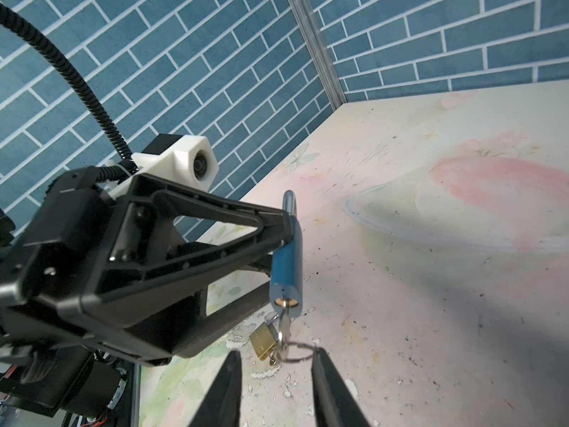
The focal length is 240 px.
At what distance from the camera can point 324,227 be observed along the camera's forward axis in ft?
1.260

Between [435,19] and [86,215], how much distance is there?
1.900 ft

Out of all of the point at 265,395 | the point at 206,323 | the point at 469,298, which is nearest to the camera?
the point at 206,323

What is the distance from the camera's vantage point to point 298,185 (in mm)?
517

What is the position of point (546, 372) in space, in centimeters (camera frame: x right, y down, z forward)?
(17.8, 10.1, 16.7)

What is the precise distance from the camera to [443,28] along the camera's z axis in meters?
0.442

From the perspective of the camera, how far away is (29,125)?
1.481 ft

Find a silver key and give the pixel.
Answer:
[283, 325]

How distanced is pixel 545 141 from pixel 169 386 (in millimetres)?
554

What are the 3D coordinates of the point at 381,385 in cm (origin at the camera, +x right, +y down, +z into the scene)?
(8.3, 14.0, 20.7)

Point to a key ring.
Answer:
(295, 353)

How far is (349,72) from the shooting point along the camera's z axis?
0.666m

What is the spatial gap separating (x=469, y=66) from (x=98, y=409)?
791mm

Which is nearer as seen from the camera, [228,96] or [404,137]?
[404,137]

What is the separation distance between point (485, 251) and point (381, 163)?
0.697 ft

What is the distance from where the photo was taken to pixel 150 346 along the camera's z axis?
0.364ft

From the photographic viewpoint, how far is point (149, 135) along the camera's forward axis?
55.2 cm

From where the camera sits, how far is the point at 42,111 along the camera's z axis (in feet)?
1.494

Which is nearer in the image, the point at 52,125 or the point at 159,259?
the point at 159,259
